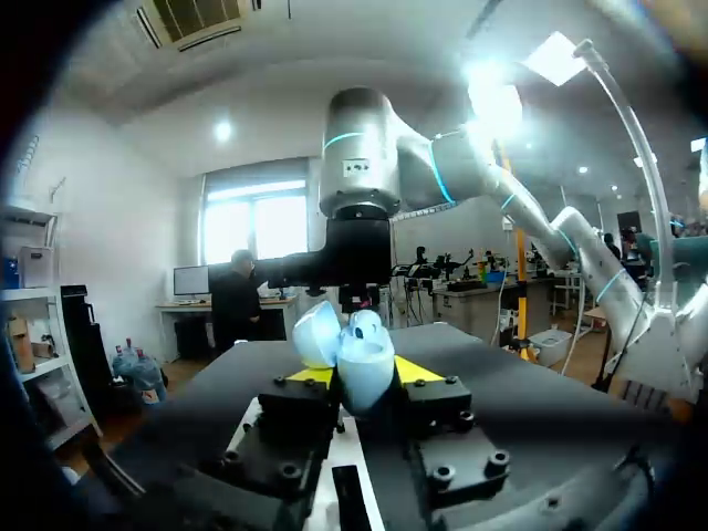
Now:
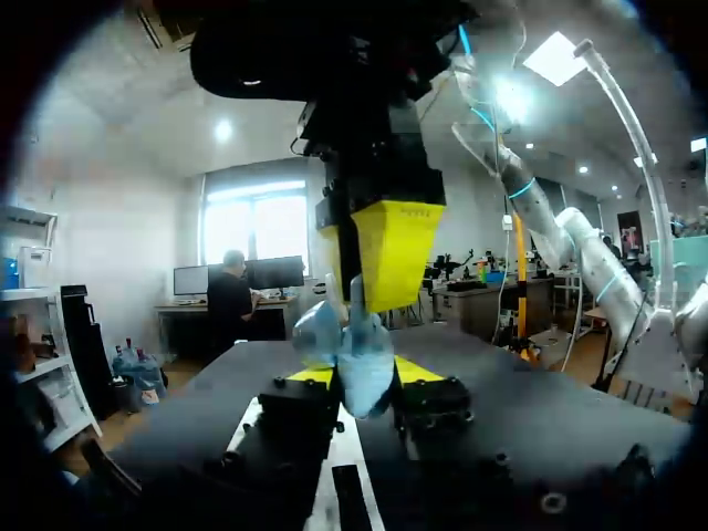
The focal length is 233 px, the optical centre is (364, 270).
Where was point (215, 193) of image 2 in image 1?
[215, 193]
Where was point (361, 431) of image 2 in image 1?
[361, 431]
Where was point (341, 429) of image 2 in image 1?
[341, 429]
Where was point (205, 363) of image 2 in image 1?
[205, 363]
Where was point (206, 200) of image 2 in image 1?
[206, 201]
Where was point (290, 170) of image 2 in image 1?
[290, 171]
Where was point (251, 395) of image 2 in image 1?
[251, 395]
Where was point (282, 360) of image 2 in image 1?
[282, 360]
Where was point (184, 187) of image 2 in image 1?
[184, 187]
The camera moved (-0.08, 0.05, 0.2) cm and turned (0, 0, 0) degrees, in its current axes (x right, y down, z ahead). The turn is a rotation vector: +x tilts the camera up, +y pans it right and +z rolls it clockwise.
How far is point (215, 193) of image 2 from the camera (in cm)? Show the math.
In image 1: (215, 193)
Lens distortion: too large to triangulate
Estimated depth ≈ 266.1 cm
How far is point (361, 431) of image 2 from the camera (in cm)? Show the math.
In image 1: (361, 431)
Lens distortion: too large to triangulate
Estimated depth ≈ 23.7 cm
